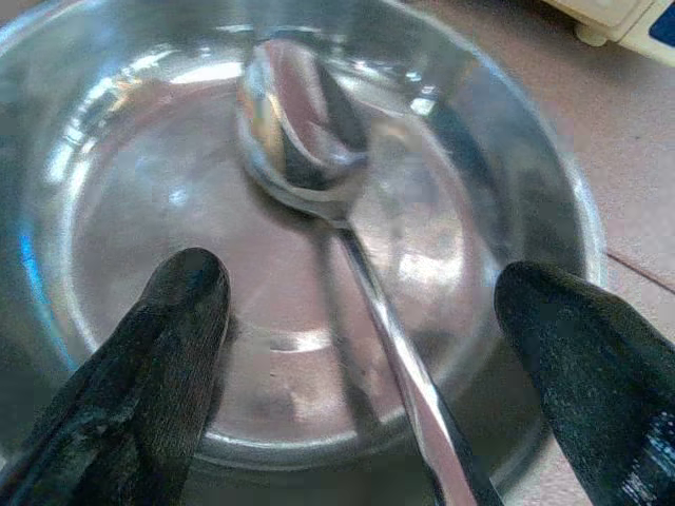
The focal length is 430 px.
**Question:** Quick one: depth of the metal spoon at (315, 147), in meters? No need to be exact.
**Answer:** Its depth is about 0.12 meters.

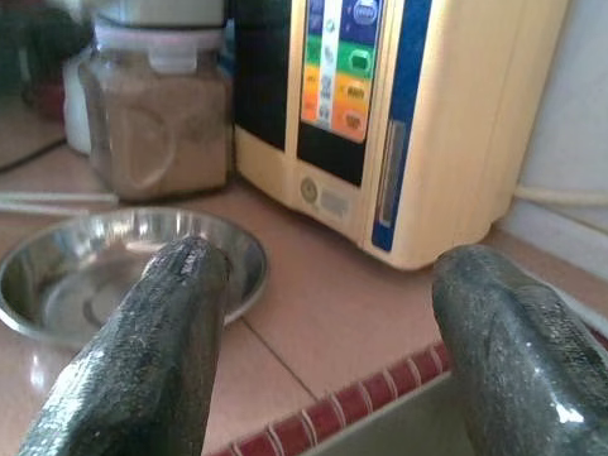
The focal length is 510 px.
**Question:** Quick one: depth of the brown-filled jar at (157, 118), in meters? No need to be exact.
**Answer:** Its depth is about 0.42 meters.

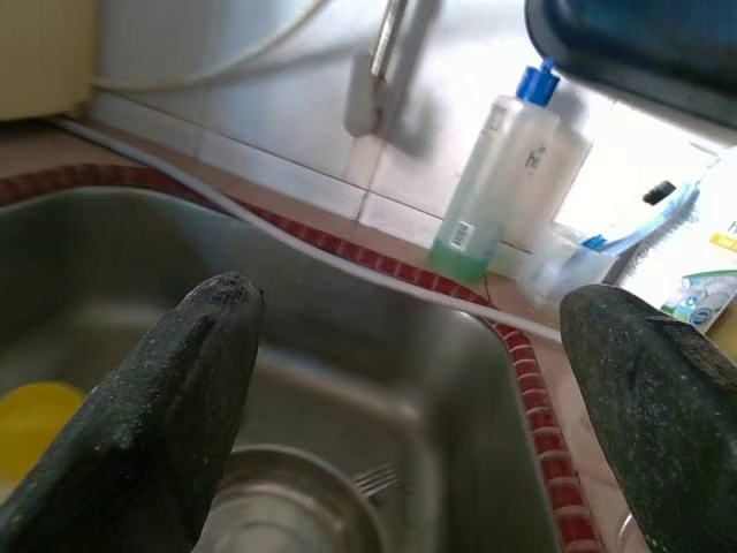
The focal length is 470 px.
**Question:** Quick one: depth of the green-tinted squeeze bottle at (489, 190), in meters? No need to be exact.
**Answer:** Its depth is about 0.43 meters.

